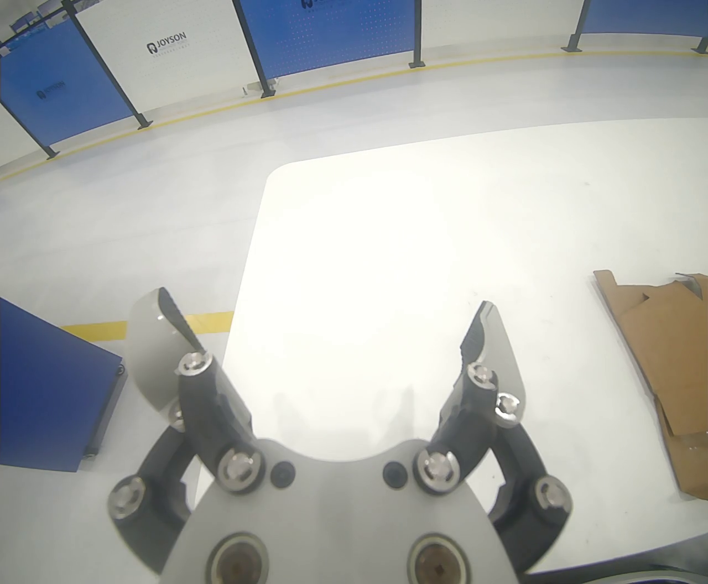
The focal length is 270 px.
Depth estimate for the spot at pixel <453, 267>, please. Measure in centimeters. 33.4
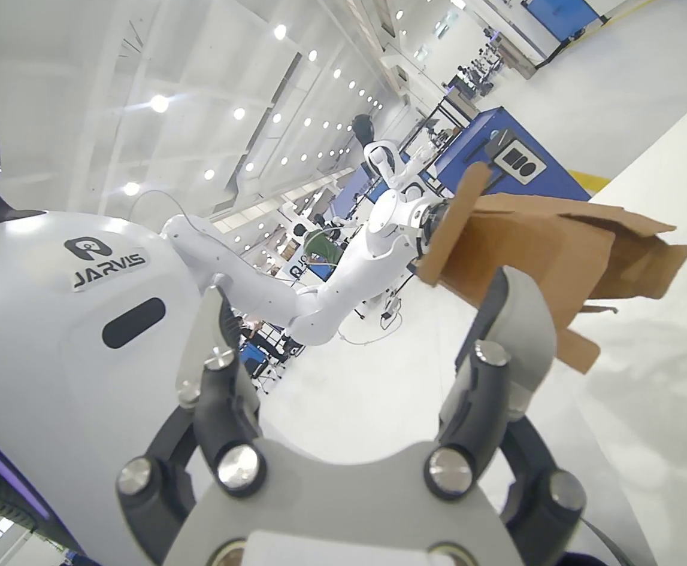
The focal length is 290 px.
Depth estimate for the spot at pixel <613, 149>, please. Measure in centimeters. 190.2
